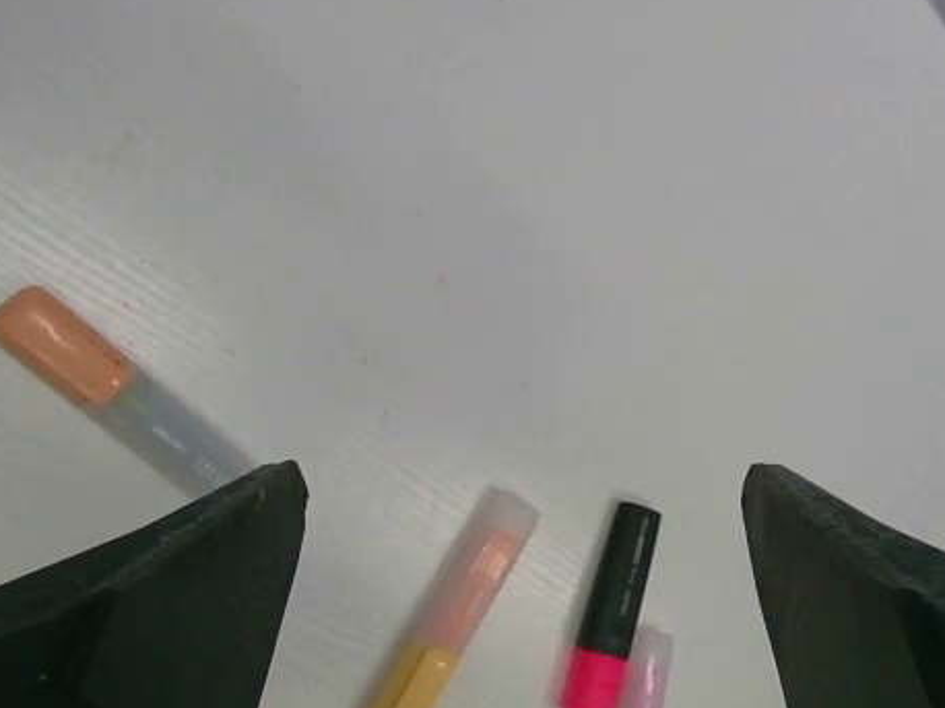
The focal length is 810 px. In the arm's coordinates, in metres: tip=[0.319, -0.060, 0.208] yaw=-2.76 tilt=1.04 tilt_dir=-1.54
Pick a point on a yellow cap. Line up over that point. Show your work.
Yellow cap: pixel (409, 692)
Where the gripper would land: (290, 459)
Offset right in the image ≈ 0.046 m
Offset up in the image ≈ -0.097 m
Image right, in the arm's axes = (cos(yaw), sin(yaw)) = (cos(-2.76), sin(-2.76)) = (-0.928, -0.372)
Image up, in the arm's axes = (-sin(yaw), cos(yaw)) = (0.372, -0.928)
Move = offset right × image right + offset up × image up = 0.046 × (-0.928, -0.372) + (-0.097) × (0.372, -0.928) = (-0.079, 0.073) m
New position = tip + move = (0.319, -0.060) + (-0.079, 0.073) = (0.240, 0.013) m
Distance to move = √((-0.079)² + 0.073²) = 0.108 m
Lined up before the move (within 0.02 m)? 0.108 ≥ 0.02, so no
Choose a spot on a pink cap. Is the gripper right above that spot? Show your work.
Pink cap: pixel (597, 676)
Where the gripper would land: (290, 459)
Offset right in the image ≈ 0.137 m
Offset up in the image ≈ -0.104 m
Image right, in the arm's axes = (cos(yaw), sin(yaw)) = (cos(-2.76), sin(-2.76)) = (-0.928, -0.372)
Image up, in the arm's axes = (-sin(yaw), cos(yaw)) = (0.372, -0.928)
Move = offset right × image right + offset up × image up = 0.137 × (-0.928, -0.372) + (-0.104) × (0.372, -0.928) = (-0.166, 0.046) m
New position = tip + move = (0.319, -0.060) + (-0.166, 0.046) = (0.153, -0.014) m
Distance to move = √((-0.166)² + 0.046²) = 0.172 m
Lined up (within 0.02 m)? 0.172 ≥ 0.02, so no
